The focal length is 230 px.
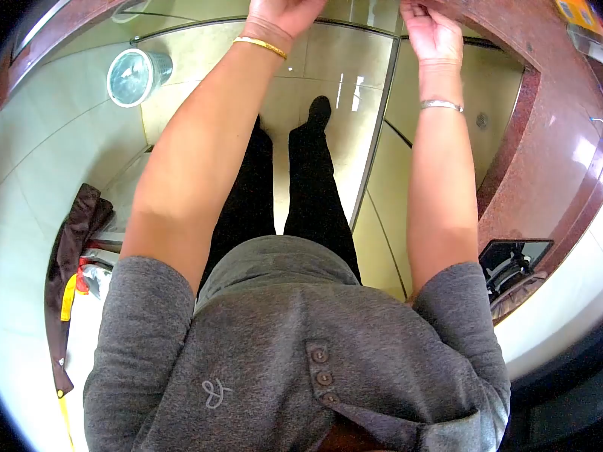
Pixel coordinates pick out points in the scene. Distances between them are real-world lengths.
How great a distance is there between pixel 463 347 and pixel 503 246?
546 mm

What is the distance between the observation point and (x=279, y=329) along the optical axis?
16.7 cm

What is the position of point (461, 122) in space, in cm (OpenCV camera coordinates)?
(19.2, -12.7, 21.2)

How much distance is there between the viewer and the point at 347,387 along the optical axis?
0.148 metres

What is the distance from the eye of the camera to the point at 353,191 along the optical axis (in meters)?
1.232

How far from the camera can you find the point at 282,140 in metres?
0.930

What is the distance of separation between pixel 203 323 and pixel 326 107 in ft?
3.171

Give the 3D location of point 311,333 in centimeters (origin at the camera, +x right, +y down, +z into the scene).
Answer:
(0.8, 9.2, 18.4)

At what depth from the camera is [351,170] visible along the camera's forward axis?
1.184 m

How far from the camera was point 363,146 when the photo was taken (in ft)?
3.557

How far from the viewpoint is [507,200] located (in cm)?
30.2

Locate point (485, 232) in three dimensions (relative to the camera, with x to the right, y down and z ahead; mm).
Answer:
(370, 13, 360)

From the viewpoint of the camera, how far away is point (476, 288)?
0.565ft

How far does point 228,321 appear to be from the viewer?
168 mm
